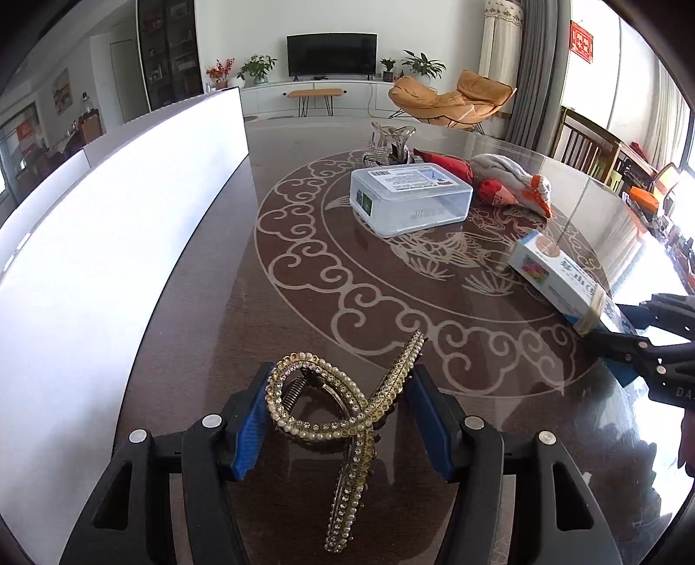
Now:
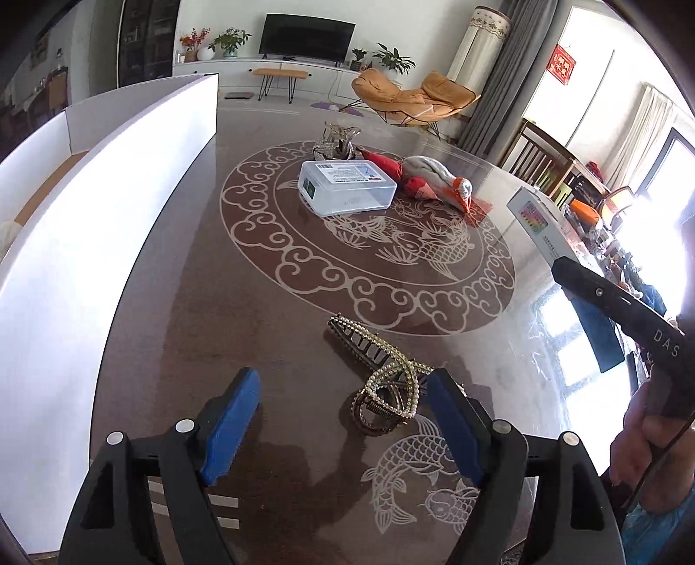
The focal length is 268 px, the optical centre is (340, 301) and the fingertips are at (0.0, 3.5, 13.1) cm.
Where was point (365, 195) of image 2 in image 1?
[435, 204]
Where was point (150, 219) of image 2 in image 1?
[172, 260]
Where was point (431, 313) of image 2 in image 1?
[538, 361]
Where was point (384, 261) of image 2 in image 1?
[474, 294]
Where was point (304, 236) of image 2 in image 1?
[367, 268]
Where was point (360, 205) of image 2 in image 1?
[431, 219]
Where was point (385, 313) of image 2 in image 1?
[483, 372]
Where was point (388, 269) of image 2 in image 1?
[480, 306]
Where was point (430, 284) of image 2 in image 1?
[531, 320]
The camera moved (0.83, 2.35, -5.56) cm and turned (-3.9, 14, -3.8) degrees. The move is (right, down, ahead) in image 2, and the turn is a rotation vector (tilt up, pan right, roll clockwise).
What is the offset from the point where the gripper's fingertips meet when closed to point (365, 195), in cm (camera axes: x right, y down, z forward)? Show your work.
Same point in image 1: (435, 204)
Lens distortion: too large to triangulate
Estimated depth ~ 24.1 cm
Right of the camera ~ 2.3 cm
Down from the camera ~ -10.1 cm
From the fingertips = (right, down, depth) - fingertips = (2.3, -10.1, 24.1) - (0.0, 3.5, 13.1) = (2.3, -13.6, 11.0) cm
Between the fingers? no
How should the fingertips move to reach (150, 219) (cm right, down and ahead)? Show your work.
Same point in image 1: (172, 260)
Lens distortion: too large to triangulate
Estimated depth ~ 18.2 cm
Right of the camera ~ -16.6 cm
Down from the camera ~ -7.2 cm
From the fingertips = (right, down, depth) - fingertips = (-16.6, -7.2, 18.2) - (0.0, 3.5, 13.1) = (-16.6, -10.7, 5.1) cm
Between the fingers? no
